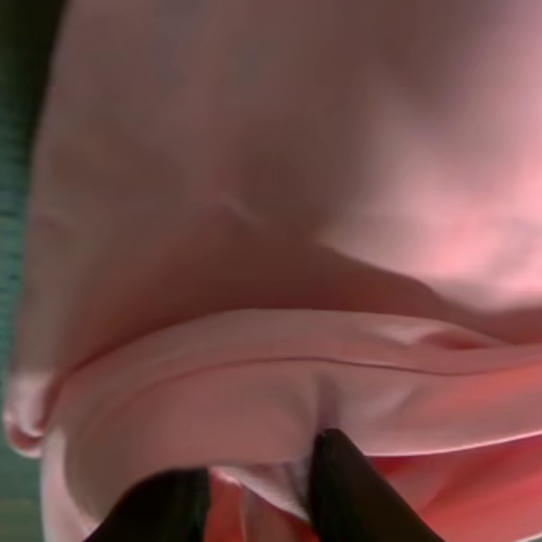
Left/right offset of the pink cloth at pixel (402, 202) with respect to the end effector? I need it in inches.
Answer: Right: 1.2 inches
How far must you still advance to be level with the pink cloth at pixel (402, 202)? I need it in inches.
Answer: 1.4 inches
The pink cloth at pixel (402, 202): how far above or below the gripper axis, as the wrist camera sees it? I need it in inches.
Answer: Up: 1.5 inches
